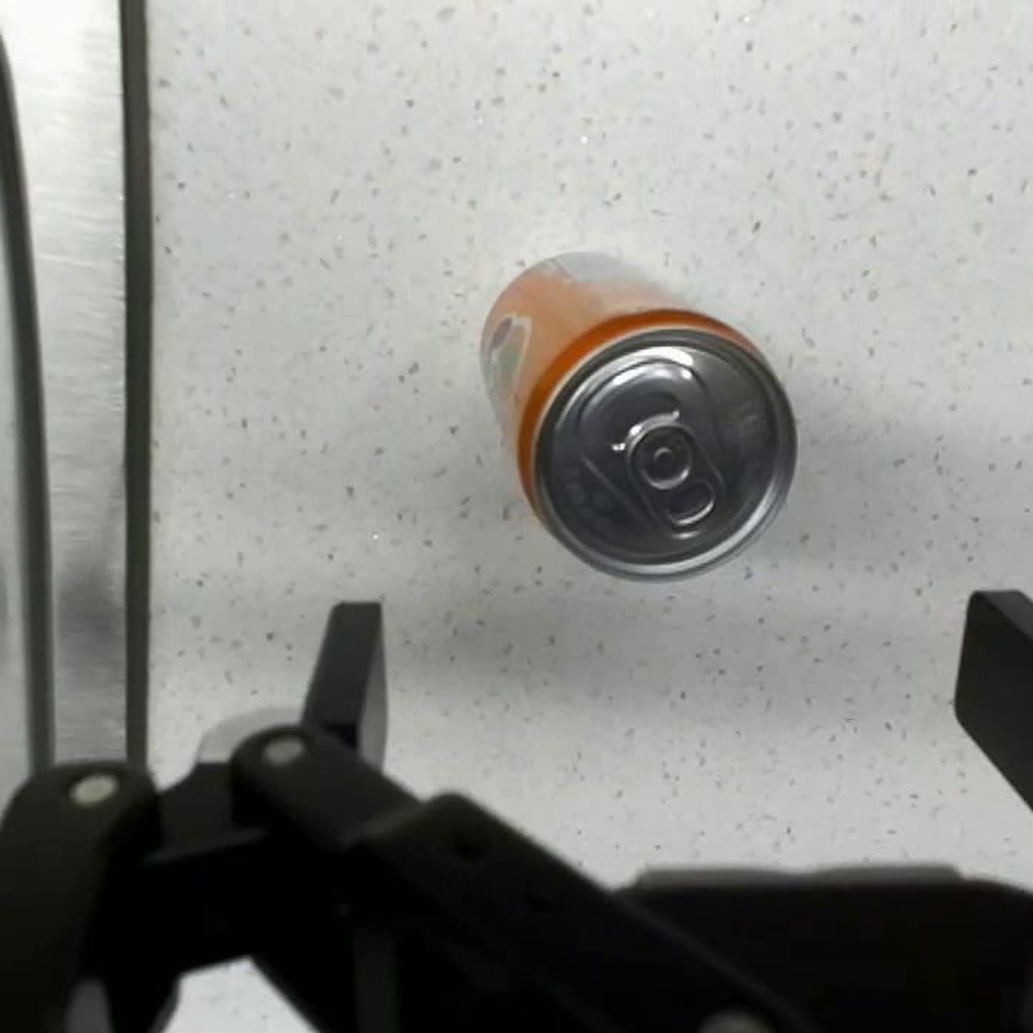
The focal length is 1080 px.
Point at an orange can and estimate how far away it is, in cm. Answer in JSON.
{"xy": [633, 391], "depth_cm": 20.2}
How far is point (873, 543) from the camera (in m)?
0.337
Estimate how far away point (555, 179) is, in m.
0.291
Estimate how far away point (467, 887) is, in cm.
8.8
